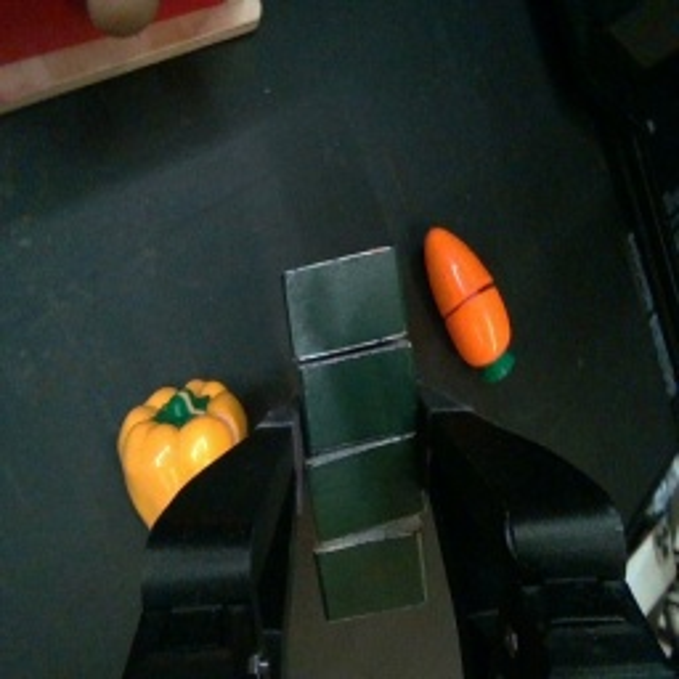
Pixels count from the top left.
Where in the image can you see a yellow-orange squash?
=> 181,446
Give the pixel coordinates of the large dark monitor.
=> can't see any large dark monitor
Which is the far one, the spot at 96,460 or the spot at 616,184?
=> the spot at 616,184
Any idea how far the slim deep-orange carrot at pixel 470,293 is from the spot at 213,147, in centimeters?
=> 16.0 cm
